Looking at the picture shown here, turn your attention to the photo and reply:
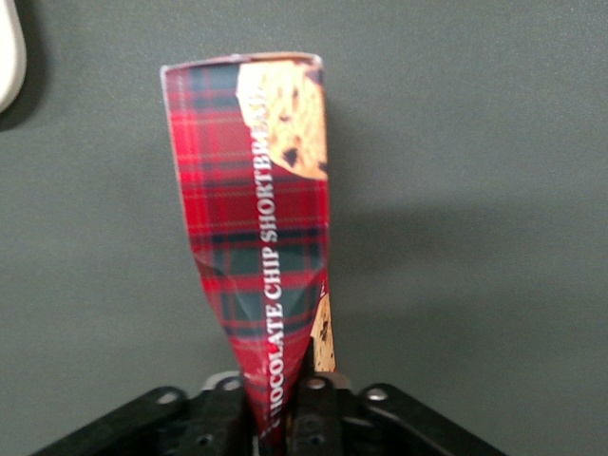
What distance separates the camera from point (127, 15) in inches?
6.50

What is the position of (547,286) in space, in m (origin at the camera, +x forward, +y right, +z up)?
(0.198, 0.130, -0.029)

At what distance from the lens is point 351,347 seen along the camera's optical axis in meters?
0.204

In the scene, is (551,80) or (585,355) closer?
(551,80)

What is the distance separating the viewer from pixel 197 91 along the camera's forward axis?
8.9 centimetres

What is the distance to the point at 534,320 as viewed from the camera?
7.97 inches

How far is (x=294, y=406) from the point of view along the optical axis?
0.105 m

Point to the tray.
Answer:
[8,53]

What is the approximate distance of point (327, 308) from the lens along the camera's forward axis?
0.600 feet

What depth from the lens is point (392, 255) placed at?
192 millimetres

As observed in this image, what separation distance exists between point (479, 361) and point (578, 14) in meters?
0.179

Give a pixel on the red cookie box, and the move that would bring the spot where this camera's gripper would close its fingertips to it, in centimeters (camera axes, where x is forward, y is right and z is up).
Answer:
(258, 228), offset (-6.8, 0.0, 5.4)

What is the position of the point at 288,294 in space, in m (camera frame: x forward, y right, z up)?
(0.099, -0.005, -0.016)

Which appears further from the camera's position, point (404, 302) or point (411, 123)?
point (404, 302)

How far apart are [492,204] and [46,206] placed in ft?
0.741

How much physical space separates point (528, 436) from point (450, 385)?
6.1 cm

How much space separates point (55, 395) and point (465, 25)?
289mm

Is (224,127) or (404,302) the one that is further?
(404,302)

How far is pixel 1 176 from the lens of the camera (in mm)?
180
